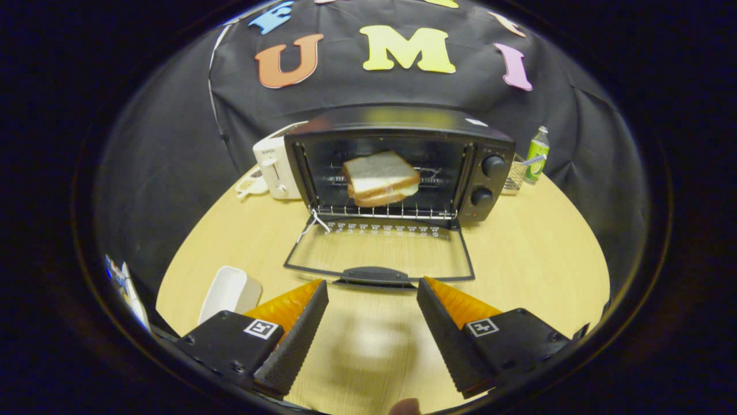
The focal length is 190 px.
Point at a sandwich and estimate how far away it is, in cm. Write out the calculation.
Location: (381, 178)
Opposite edges: (348, 187), (415, 170)
Size in pixels = sqrt((415 - 348)^2 + (187 - 170)^2) = 69 px
Actual size ≈ 10.3 cm
Depth = focal length * actual size / size in pixels = 190 * 10.3 / 69 = 28.4 cm
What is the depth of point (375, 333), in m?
0.178
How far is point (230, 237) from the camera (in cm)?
31.3
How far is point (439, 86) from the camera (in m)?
0.498
